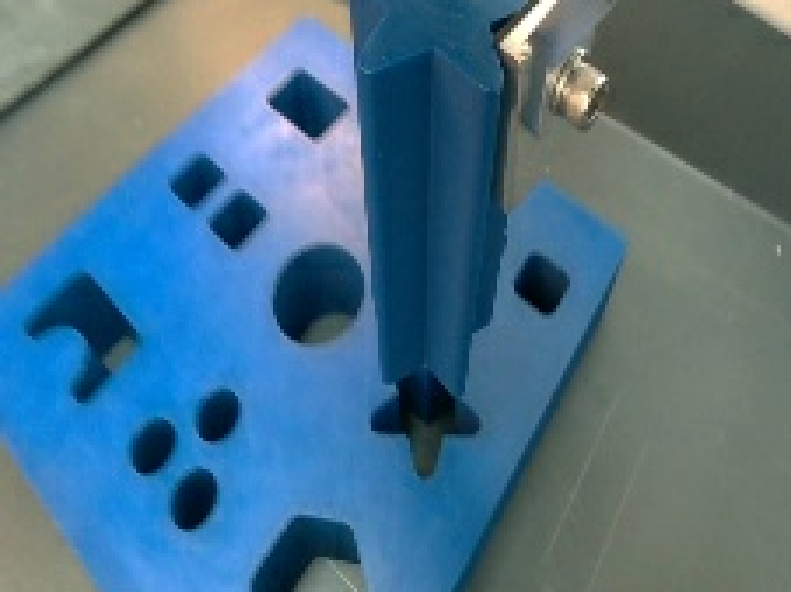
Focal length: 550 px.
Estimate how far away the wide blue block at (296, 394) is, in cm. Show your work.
True size ≈ 22.7 cm
Edge pixels: (68, 235), (488, 527)
Apparent size = √((488 − 68)² + (527 − 235)²) = 512 px
Depth = focal length × true size ÷ apparent size = 550 × 22.7 ÷ 512 = 24.4 cm
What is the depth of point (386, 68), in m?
0.107
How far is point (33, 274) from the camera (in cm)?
25.9
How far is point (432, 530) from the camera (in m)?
0.209
